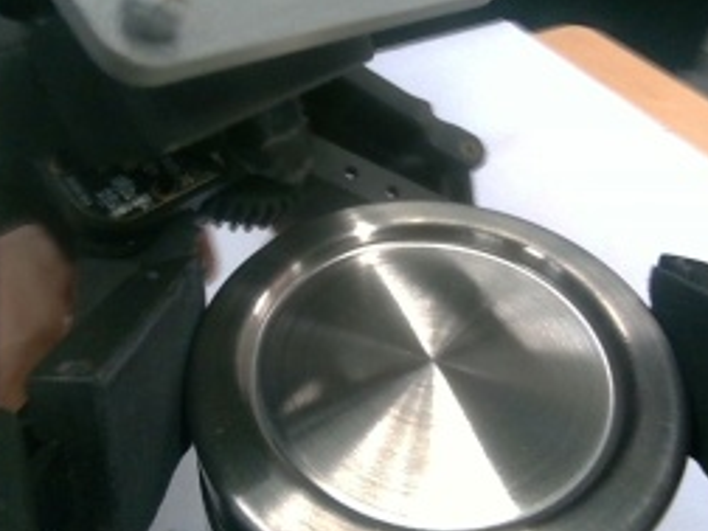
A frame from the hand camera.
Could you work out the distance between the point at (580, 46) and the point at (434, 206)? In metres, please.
0.539 metres
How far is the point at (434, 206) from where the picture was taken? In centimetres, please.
9.4 centimetres
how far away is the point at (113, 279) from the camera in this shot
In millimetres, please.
99 millimetres
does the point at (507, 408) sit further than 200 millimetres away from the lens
No
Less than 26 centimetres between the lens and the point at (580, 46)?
No
